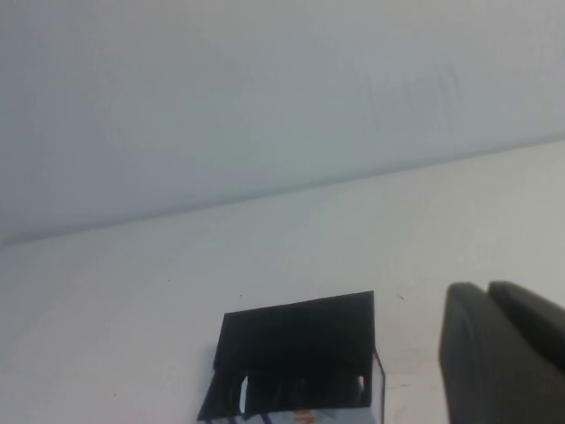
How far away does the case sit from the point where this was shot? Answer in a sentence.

I'd say 52.1 centimeters.

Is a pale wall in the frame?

yes

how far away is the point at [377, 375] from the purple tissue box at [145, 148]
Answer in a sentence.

I can't see the purple tissue box here.

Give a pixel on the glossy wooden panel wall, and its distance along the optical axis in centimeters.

The camera can't see the glossy wooden panel wall from here.

